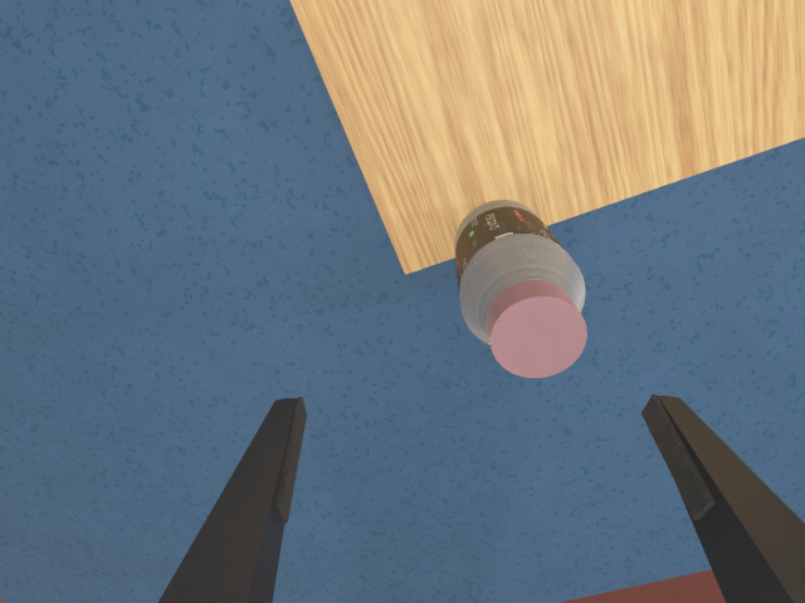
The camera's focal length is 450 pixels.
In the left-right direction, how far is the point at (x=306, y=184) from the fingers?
Looks like 6.9 centimeters to the left.

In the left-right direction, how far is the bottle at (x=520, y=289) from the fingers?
Looks like 1.5 centimeters to the right.

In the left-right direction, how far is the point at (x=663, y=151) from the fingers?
Looks like 9.8 centimeters to the right.

